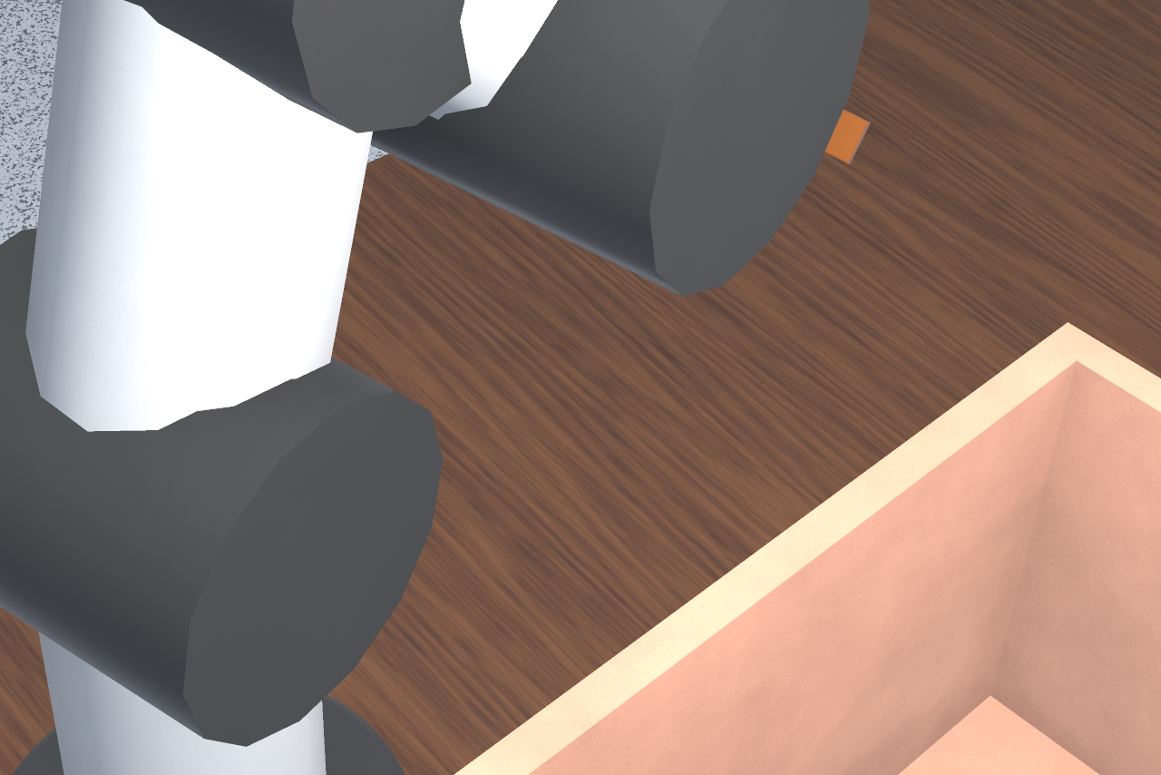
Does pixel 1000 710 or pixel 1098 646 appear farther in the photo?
pixel 1000 710

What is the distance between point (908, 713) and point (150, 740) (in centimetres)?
27.4

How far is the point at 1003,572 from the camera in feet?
2.558

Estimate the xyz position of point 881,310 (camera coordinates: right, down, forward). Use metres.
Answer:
(0.133, -0.034, 1.002)

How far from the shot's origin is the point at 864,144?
3.585 feet

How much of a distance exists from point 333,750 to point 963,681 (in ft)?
0.739

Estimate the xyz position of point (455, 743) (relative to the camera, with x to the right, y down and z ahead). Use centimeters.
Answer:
(-4.5, 12.8, 81.5)

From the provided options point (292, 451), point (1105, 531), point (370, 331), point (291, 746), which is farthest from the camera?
point (370, 331)

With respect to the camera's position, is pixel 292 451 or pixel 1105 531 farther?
pixel 1105 531

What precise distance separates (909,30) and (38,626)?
683 millimetres

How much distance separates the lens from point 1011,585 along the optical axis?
2.601 ft

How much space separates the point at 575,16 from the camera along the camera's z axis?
21.82 inches

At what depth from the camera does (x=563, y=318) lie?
98.9 centimetres

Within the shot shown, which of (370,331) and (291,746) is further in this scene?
(370,331)

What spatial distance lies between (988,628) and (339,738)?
9.05 inches

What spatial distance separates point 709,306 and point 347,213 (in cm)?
43.7

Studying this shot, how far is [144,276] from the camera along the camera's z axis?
0.559 meters

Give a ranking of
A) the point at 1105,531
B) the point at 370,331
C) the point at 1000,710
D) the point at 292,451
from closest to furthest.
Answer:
the point at 292,451, the point at 1105,531, the point at 1000,710, the point at 370,331

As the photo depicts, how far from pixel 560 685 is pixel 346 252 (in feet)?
0.965

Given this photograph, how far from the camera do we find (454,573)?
2.875ft

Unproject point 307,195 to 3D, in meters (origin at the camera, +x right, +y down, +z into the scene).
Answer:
(-0.067, -0.047, 0.560)

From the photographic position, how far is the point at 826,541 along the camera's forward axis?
0.662m

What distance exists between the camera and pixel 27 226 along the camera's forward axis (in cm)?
199.1
